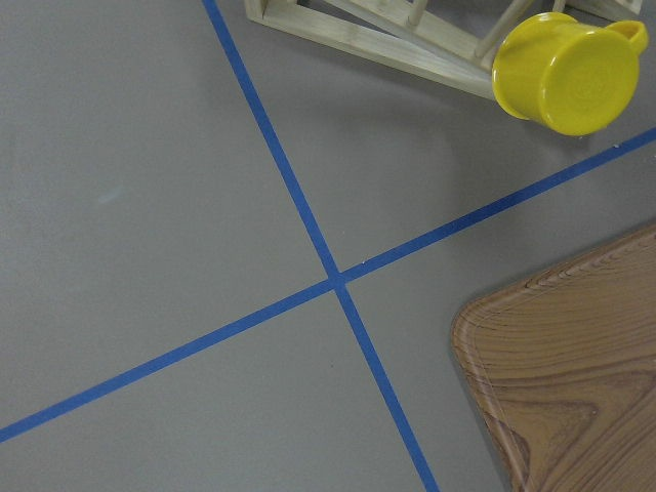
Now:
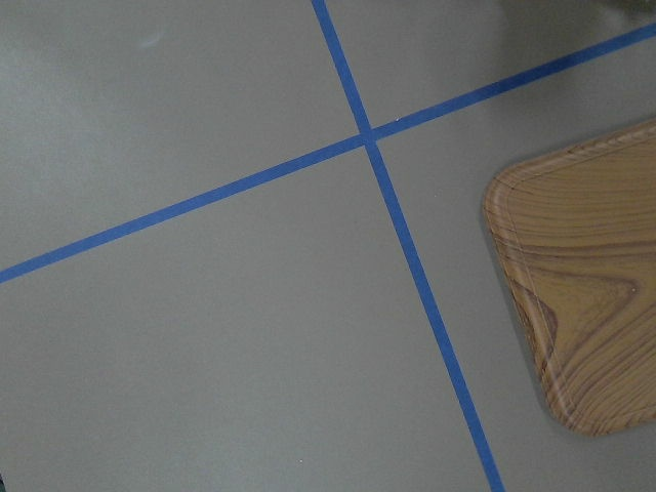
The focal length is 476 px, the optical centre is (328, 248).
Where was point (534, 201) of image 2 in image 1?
[498, 336]
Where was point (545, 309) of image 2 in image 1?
[518, 438]
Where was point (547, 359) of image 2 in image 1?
[524, 485]
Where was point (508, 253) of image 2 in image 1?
[479, 387]
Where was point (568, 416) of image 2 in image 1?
out of view
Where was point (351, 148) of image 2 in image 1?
[320, 293]
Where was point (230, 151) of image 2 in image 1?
[199, 304]
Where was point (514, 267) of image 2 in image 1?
[485, 400]
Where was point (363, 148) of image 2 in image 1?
[333, 292]
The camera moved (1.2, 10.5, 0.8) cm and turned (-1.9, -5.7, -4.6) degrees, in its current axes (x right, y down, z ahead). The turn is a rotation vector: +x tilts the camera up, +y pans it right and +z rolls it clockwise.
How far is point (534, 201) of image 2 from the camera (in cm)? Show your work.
Match in image 1: (498, 336)
Lens distortion: small
With the camera's turn undone = (498, 336) rotated by (1.9, 5.7, 4.6) degrees = (545, 339)
Parallax in y = 339 - 201 = 138 px
Pixels from centre = 339 - 248 = 91 px
Depth = (focal length × move down - pixels from centre × move ahead) / parallax = (476 × 10.5 - 91 × 0.8) / 138 = (4998 - 72.8) / 138 = 4925.2 / 138 = 35.7 cm
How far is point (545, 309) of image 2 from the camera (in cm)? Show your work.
Match in image 1: (518, 438)
Lens distortion: small
With the camera's turn undone = (518, 438) rotated by (1.9, 5.7, 4.6) degrees = (556, 445)
Parallax in y = 445 - 309 = 136 px
Pixels from centre = 445 - 248 = 197 px
Depth = (focal length × move down - pixels from centre × move ahead) / parallax = (476 × 10.5 - 197 × 0.8) / 136 = (4998 - 157.6) / 136 = 4840.4 / 136 = 35.6 cm
